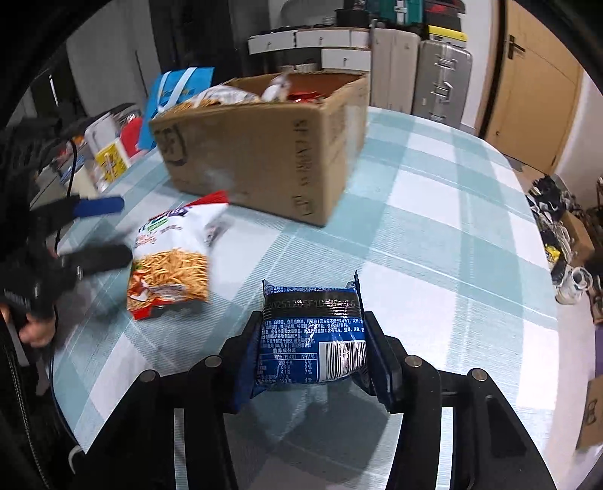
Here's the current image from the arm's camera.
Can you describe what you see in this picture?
Your black gripper holds a blue packet over a table with a checked cloth, with a snack bag and a cardboard box of items on it, and suitcases, a door and shoes in the background.
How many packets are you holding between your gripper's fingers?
One
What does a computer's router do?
Forwards data between networks
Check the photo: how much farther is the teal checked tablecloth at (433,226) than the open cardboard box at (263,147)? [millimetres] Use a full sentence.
Along the depth axis, the teal checked tablecloth at (433,226) lies beyond the open cardboard box at (263,147) by 48 mm.
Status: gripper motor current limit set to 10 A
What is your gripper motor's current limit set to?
10 A
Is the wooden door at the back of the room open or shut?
Shut
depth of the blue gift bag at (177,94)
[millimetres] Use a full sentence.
The camera sees the blue gift bag at (177,94) at a depth of 467 mm.
